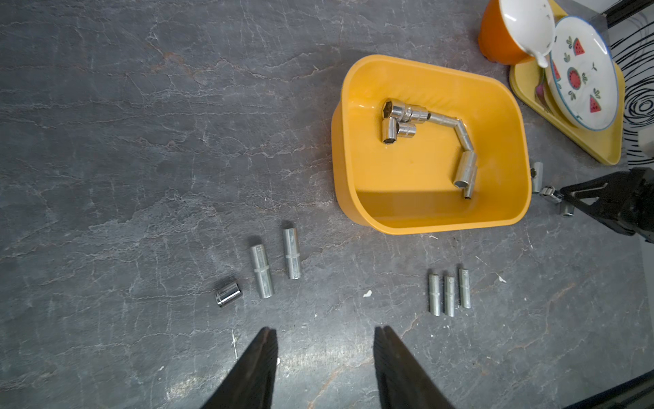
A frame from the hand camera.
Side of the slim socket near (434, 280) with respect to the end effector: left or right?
Hmm, right.
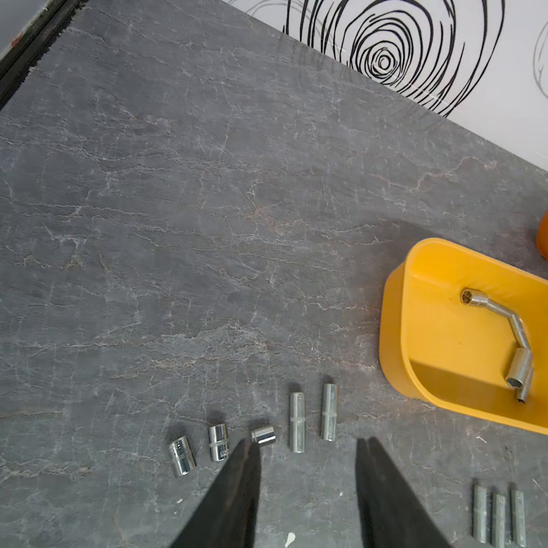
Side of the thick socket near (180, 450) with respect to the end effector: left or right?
Hmm, left.
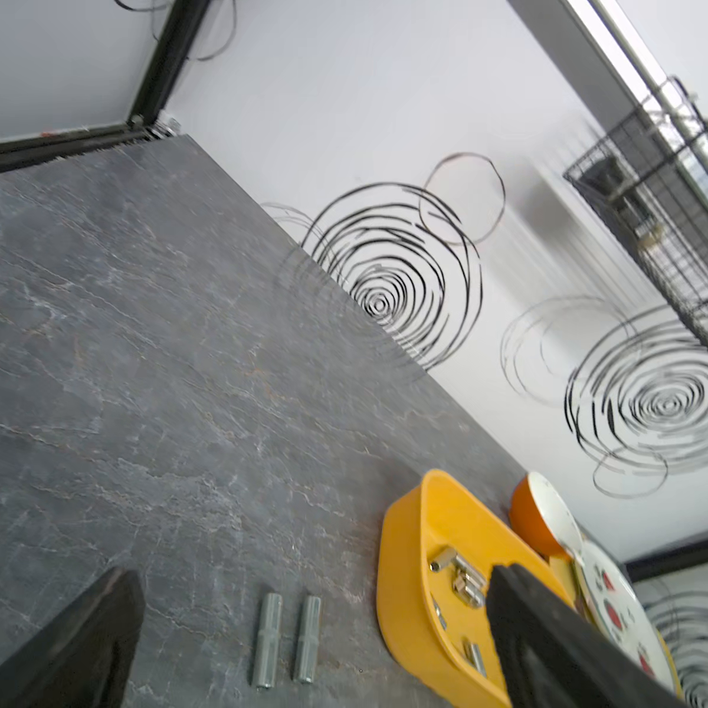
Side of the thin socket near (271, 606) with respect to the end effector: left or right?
Hmm, left.
